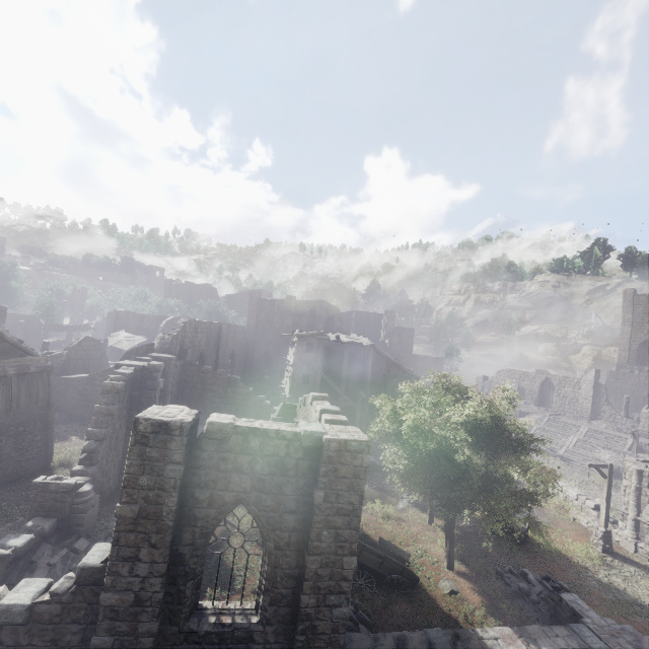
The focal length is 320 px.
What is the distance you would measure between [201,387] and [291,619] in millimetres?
20419

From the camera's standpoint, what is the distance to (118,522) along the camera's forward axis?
7629 mm

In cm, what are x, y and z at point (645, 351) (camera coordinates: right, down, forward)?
(4927, 413, 4981)

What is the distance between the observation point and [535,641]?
1002 centimetres

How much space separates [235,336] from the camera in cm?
3894

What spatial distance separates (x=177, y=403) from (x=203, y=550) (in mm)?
19555

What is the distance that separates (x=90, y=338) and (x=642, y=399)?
6867 centimetres

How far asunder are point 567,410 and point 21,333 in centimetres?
6793

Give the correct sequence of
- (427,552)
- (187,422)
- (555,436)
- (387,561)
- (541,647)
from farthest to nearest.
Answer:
(555,436) > (427,552) > (387,561) > (541,647) > (187,422)

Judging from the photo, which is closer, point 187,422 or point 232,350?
point 187,422

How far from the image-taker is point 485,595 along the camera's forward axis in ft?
42.9

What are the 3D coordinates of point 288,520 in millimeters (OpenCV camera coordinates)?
(-955, 5206, 8609)

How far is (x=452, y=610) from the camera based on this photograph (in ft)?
39.1

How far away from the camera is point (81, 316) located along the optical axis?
200 ft

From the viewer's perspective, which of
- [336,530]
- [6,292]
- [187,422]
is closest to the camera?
[187,422]

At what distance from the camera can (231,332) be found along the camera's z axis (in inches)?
1476

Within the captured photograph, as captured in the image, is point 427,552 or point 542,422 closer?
point 427,552

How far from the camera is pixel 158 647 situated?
7961 mm

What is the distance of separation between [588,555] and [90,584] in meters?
22.6

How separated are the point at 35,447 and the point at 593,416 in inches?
1988

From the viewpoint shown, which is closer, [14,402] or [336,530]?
[336,530]

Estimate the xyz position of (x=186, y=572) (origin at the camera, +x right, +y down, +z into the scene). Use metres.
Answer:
(-3.47, 6.21, 8.13)

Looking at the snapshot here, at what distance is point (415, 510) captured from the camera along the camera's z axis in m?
19.5
